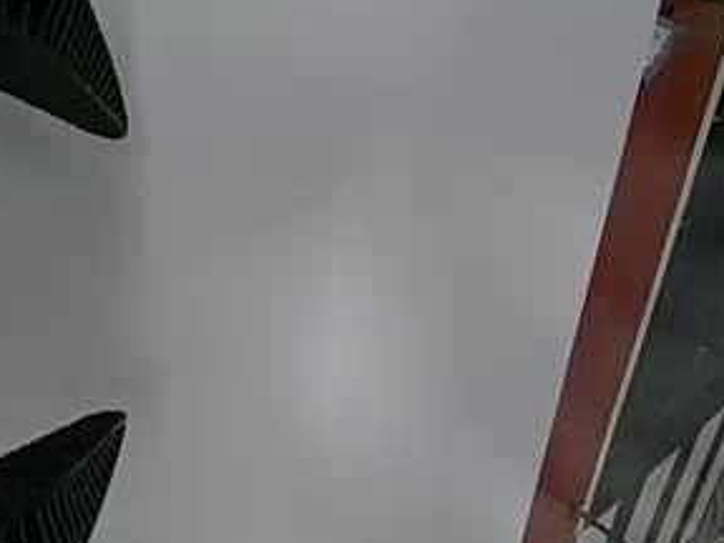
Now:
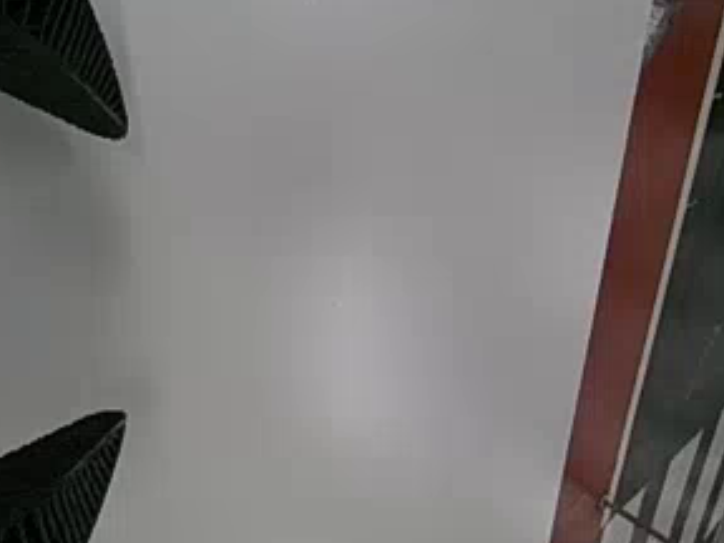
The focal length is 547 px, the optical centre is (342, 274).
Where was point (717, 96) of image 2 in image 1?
[716, 120]
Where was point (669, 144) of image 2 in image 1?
[666, 164]
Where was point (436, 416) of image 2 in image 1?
[415, 416]
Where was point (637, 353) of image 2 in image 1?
[620, 368]
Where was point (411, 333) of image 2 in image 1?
[395, 333]
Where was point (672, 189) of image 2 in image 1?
[666, 209]
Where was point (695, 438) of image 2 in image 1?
[671, 456]
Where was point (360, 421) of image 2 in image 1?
[340, 417]
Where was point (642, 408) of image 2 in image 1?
[622, 423]
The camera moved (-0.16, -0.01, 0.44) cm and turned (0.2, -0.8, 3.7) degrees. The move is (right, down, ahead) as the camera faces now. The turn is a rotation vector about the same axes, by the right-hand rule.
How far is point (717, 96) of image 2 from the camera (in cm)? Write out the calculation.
Same point in image 1: (716, 120)
Lens distortion: small
Without the rotation = (716, 120) rotated by (-0.2, 0.8, -3.7) degrees = (716, 96)
Disparity in x = 716 − 717 = -1 px, too small to triangulate
Depth by eye ≈ 249.5 cm
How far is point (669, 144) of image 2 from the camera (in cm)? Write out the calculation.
Same point in image 1: (666, 164)
Lens distortion: small
Without the rotation = (666, 164) rotated by (-0.2, 0.8, -3.7) degrees = (668, 144)
Disparity in x = 668 − 669 = -1 px, too small to triangulate
Depth by eye ≈ 235.0 cm
